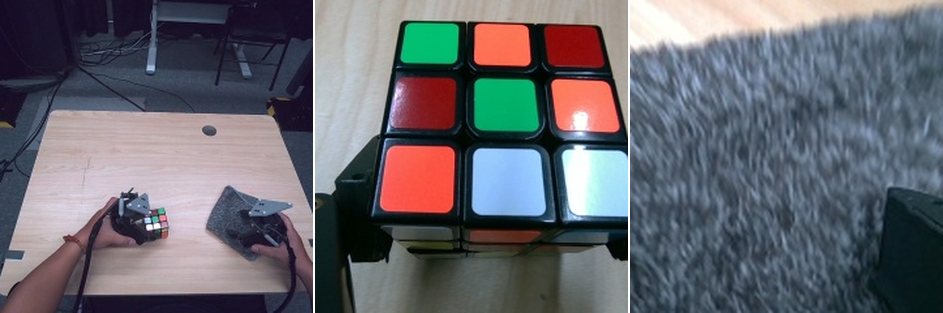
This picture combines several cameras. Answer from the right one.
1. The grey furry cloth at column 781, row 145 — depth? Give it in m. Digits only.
0.121
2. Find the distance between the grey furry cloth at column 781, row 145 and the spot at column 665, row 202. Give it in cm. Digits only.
3.4
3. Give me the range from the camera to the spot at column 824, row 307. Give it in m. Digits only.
0.103
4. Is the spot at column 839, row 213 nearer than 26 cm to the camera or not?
yes
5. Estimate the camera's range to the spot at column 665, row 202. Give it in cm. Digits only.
10.6
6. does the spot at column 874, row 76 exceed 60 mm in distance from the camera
yes
